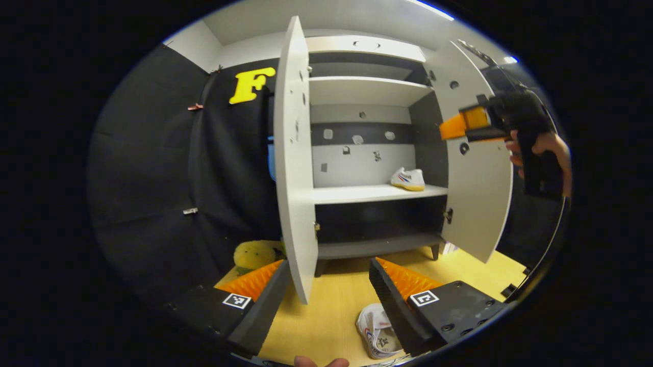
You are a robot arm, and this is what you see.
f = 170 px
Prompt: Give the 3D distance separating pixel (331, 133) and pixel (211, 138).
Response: 72.6 cm.

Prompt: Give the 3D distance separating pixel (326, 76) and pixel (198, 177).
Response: 95.3 cm.

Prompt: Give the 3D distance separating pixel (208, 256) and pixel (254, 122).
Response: 99.8 cm.

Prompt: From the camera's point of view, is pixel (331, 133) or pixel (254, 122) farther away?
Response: Pixel (254, 122).

